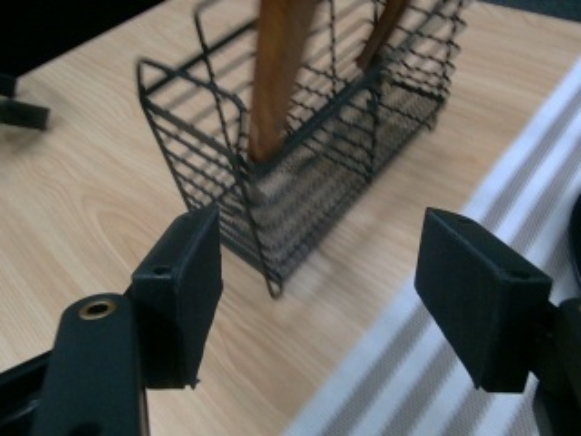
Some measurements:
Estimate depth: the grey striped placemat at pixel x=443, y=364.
222 mm

